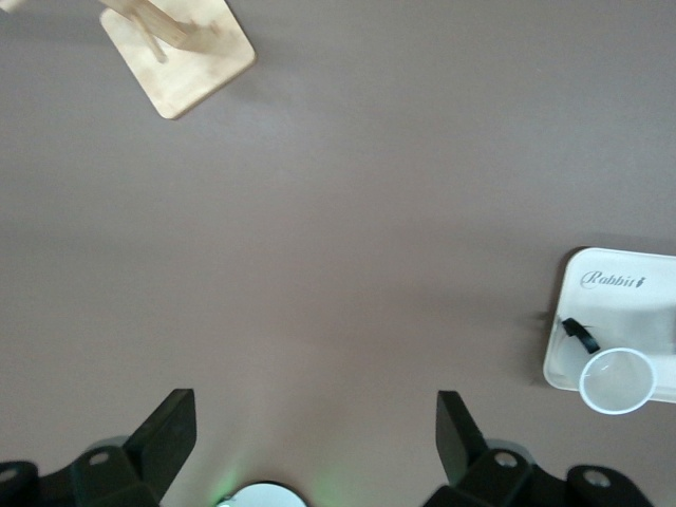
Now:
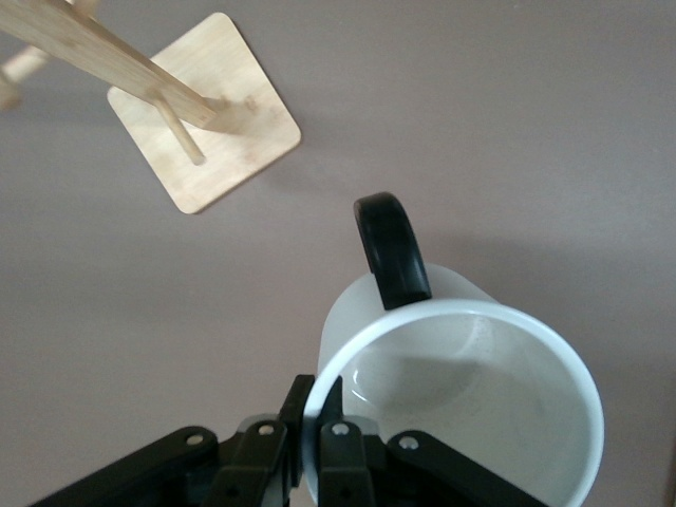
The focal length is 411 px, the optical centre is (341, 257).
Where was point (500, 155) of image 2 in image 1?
[415, 73]
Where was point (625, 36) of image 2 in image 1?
out of view
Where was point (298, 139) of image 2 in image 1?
[253, 58]
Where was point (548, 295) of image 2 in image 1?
[453, 190]
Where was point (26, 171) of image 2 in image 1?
[39, 82]
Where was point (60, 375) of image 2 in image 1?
[72, 249]
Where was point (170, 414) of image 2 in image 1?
[157, 282]
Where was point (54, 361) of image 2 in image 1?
[67, 238]
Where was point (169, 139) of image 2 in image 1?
[151, 57]
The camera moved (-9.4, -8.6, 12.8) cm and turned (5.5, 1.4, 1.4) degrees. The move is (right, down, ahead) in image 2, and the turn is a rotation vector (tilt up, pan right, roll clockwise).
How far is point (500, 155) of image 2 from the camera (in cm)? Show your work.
In image 1: (415, 73)
Lens distortion: small
Corrected for the turn = (415, 73) rotated by (-5.5, -1.4, -1.4) degrees = (398, 118)
Parallax in x = 398 − 500 = -102 px
Pixels from centre = 398 − 341 = 57 px
Depth = (focal length × move right − pixels from centre × move ahead) ÷ parallax = (411 × (-9.4) − 57 × 12.8) ÷ (-102) = (-3863.4 − 729.6) ÷ (-102) = -4593 ÷ (-102) = 45.0 cm
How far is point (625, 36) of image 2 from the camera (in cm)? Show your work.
In image 1: out of view, so can't triangulate
Depth by eye ≈ 42.8 cm
